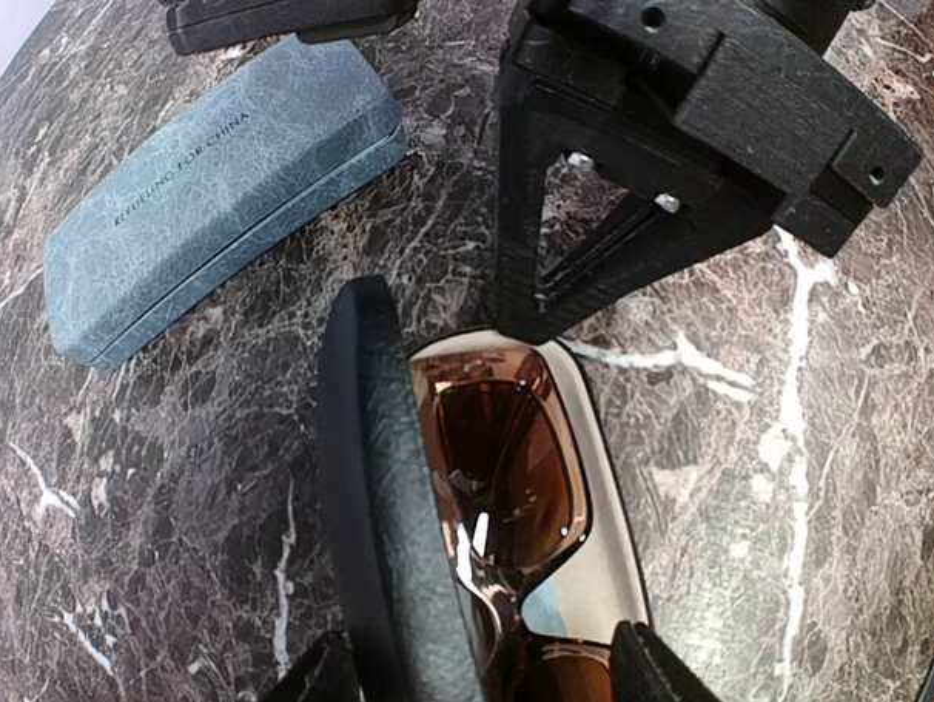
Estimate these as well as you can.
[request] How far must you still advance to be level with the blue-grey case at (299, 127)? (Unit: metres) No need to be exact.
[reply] 0.11 metres
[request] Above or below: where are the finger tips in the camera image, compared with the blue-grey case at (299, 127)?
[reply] Below
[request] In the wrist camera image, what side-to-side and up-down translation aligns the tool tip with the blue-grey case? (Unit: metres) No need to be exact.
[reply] Left 0.06 metres, up 0.10 metres
